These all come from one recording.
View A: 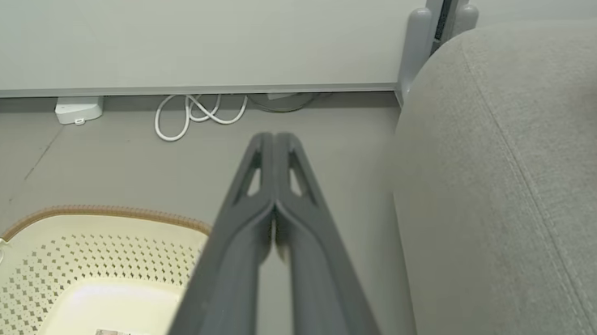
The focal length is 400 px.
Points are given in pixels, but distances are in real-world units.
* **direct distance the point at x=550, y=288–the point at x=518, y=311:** 25 millimetres
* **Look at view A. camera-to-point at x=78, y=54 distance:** 732 millimetres
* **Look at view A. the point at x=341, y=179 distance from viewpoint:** 733 millimetres
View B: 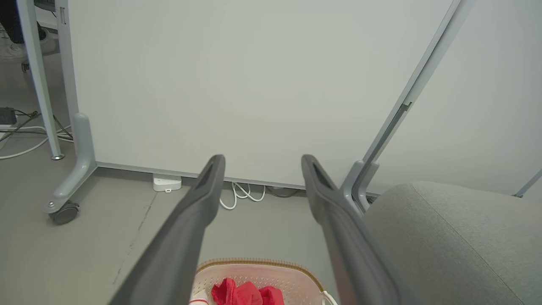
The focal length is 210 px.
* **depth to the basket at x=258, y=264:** 444 millimetres
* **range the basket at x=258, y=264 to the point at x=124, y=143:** 542 millimetres
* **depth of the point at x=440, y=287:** 394 millimetres
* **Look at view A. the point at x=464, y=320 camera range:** 309 millimetres
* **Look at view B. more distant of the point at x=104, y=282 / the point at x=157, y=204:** The point at x=157, y=204
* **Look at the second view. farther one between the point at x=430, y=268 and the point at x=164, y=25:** The point at x=164, y=25
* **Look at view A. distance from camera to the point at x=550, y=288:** 244 millimetres
